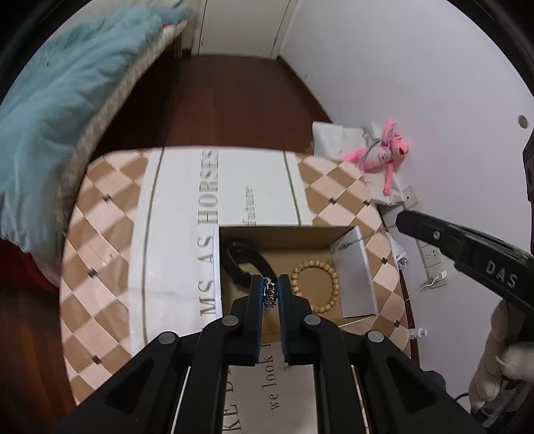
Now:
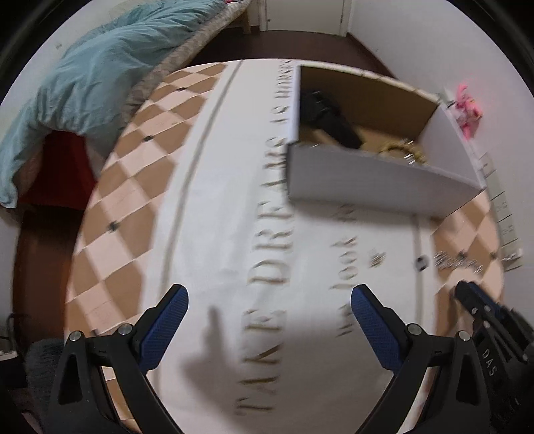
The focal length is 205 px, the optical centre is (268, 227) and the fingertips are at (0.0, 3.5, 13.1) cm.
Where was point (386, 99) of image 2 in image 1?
[300, 234]
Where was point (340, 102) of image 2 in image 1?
[256, 241]
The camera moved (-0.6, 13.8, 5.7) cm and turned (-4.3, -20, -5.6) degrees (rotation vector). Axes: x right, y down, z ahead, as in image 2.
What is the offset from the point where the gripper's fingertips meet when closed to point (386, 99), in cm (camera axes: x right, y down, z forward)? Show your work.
Match in image 1: (300, 234)
Lens distortion: too large to triangulate
Depth by eye ≈ 16.4 cm
Right of the camera ≈ 12.9 cm
Down from the camera ≈ -14.0 cm
Offset = (right, down, depth) - fingertips = (12.9, -14.0, 16.4) - (0.0, 3.5, 13.1) = (12.9, -17.5, 3.3) cm
Is that point where the fingertips would close? no
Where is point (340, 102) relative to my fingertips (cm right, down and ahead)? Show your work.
Match in image 1: (256, 241)
Lens distortion: too large to triangulate
Depth by eye ≈ 18.4 cm
Right of the camera ≈ 7.9 cm
Down from the camera ≈ -13.6 cm
Offset = (right, down, depth) - fingertips = (7.9, -13.6, 18.4) - (0.0, 3.5, 13.1) = (7.9, -17.1, 5.3) cm
Is that point where the fingertips would close? no
